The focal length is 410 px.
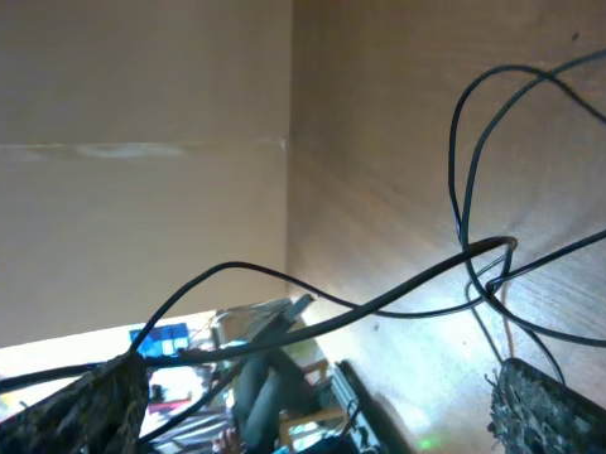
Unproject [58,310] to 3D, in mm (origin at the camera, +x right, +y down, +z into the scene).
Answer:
(-511, 176, 885)

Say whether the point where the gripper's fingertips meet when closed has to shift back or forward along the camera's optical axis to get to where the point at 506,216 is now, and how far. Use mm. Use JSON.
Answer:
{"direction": "forward", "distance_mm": 257}

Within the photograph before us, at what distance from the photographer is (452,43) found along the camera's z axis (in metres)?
0.396

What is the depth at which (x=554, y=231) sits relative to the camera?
30.8 cm

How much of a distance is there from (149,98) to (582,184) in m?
0.744

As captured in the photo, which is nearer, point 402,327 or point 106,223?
point 402,327

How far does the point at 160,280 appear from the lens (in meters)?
0.937

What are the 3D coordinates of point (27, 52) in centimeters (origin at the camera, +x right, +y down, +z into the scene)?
(-46.3, -29.5, 71.0)

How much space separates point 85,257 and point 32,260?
0.301 feet

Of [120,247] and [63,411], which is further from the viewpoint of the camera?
[120,247]

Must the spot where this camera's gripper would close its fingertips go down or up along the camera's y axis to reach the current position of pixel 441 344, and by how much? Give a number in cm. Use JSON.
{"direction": "down", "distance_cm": 10.1}

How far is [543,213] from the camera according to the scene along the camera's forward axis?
315 mm

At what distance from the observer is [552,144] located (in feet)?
0.991

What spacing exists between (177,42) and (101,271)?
1.612 ft

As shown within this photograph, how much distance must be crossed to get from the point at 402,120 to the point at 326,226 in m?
0.302

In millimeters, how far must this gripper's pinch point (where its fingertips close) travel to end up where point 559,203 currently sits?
286

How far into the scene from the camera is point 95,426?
7.7cm

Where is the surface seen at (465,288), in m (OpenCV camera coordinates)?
(0.167, 0.063, 0.411)

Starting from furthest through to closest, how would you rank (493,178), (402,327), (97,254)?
1. (97,254)
2. (402,327)
3. (493,178)

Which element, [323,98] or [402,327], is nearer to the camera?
[402,327]

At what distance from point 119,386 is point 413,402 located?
20.55 inches

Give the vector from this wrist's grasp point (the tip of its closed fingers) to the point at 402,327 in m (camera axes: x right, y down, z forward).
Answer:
(0.127, 0.099, 0.444)

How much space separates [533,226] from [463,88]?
0.150 metres

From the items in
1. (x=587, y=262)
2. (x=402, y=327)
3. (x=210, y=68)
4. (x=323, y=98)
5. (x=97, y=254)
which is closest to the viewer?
(x=587, y=262)

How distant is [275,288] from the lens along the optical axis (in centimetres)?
105.5

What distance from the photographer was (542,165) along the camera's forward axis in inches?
12.30

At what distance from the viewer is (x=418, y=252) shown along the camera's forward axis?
48.4 cm
